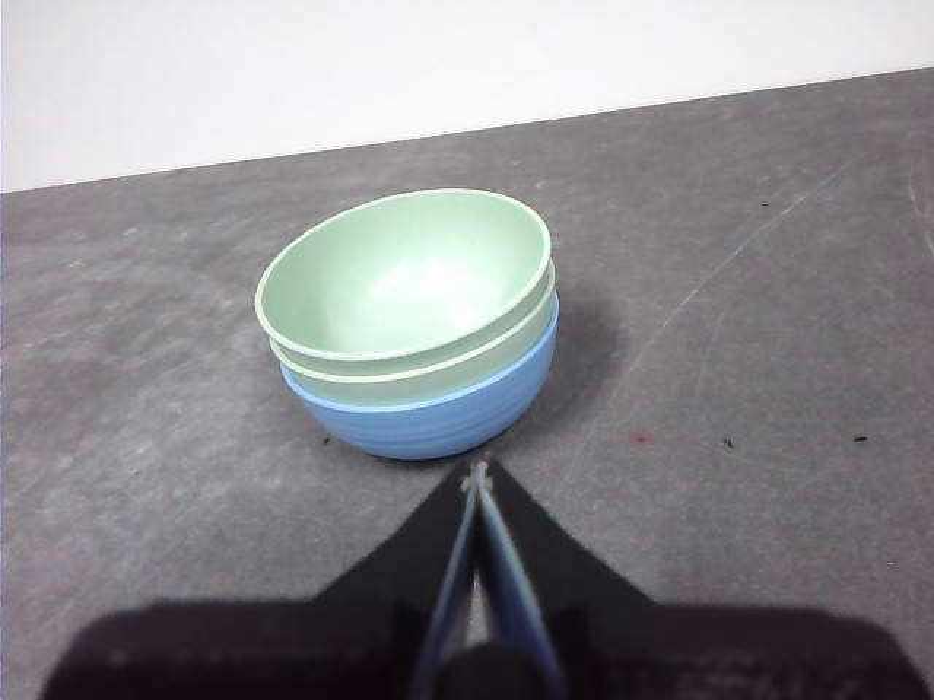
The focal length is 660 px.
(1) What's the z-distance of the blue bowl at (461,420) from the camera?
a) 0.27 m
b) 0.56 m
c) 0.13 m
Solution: a
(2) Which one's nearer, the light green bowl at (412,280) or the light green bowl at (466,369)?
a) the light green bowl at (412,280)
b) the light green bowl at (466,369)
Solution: b
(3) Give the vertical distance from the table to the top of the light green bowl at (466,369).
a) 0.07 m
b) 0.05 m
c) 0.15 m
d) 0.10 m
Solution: a
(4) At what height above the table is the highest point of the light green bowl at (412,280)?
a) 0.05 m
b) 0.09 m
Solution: b
